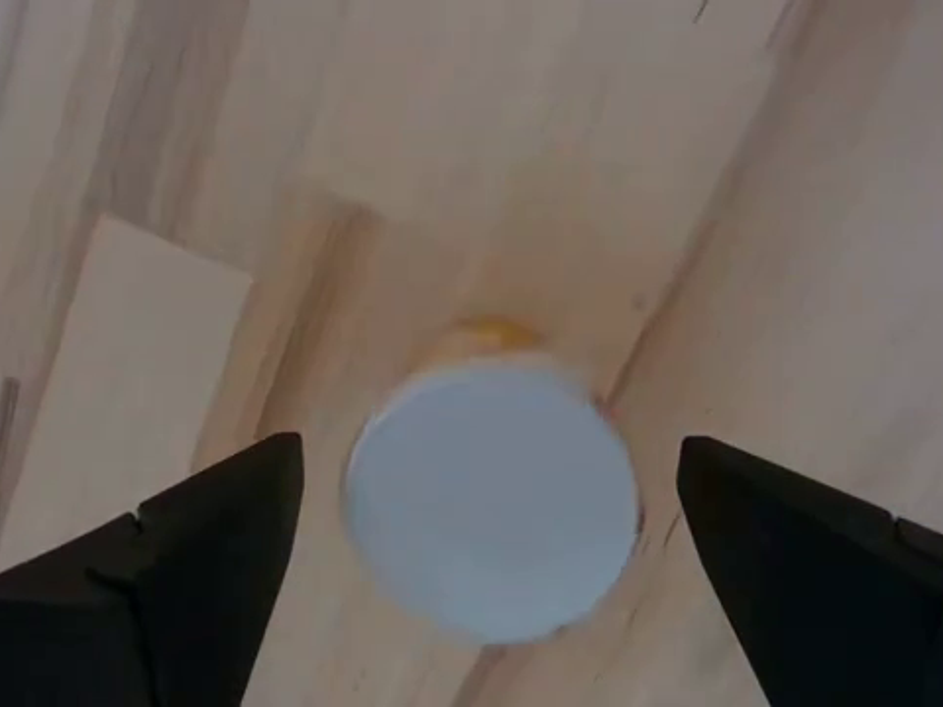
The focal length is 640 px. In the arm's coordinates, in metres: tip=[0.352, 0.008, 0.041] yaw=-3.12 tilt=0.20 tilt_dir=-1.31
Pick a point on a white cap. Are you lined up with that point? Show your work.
White cap: pixel (492, 497)
Going straight down, the gripper lands at: (501, 468)
Gap right in the image ≈ -0.002 m
Gap up in the image ≈ 0.000 m
Image right, in the arm's axes = (cos(yaw), sin(yaw)) = (cos(-3.12), sin(-3.12)) = (-1.000, -0.022)
Image up, in the arm's axes = (-sin(yaw), cos(yaw)) = (0.022, -1.000)
Move = gap right × image right + gap up × image up = -0.002 × (-1.000, -0.022) + 0.000 × (0.022, -1.000) = (0.002, 0.000) m
Goal = tip + move = (0.352, 0.008) + (0.002, 0.000) = (0.354, 0.008) m
Distance to move = √(0.002² + 0.000²) = 0.002 m
Lined up (within 0.02 m)? 0.002 < 0.02, so yes
